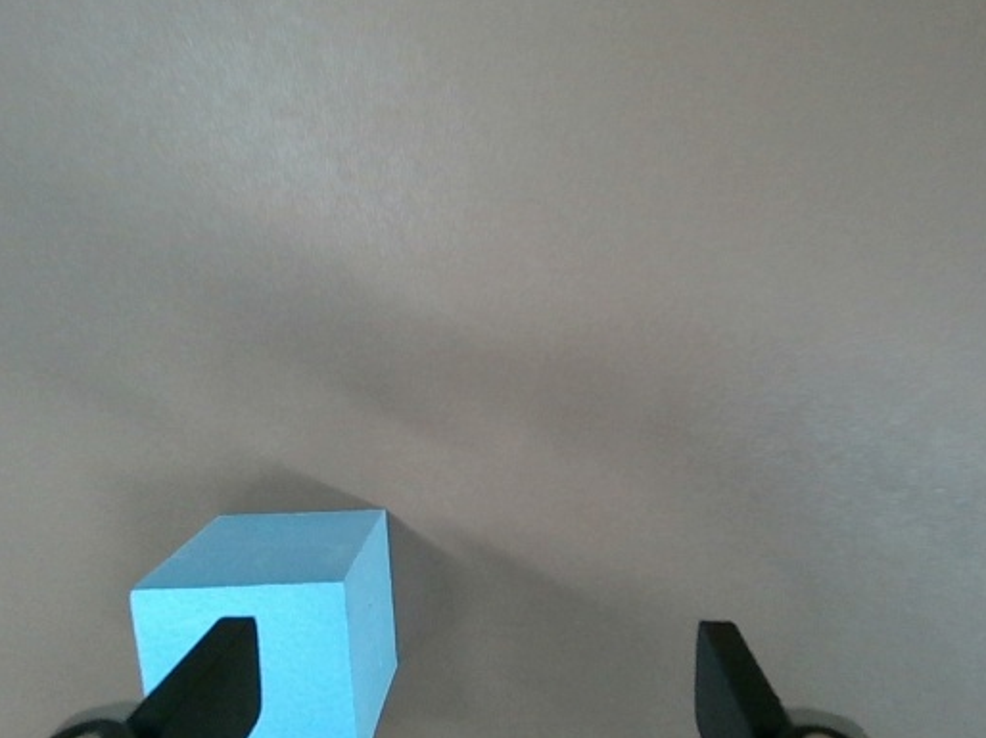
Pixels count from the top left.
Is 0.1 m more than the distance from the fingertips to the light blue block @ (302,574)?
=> yep
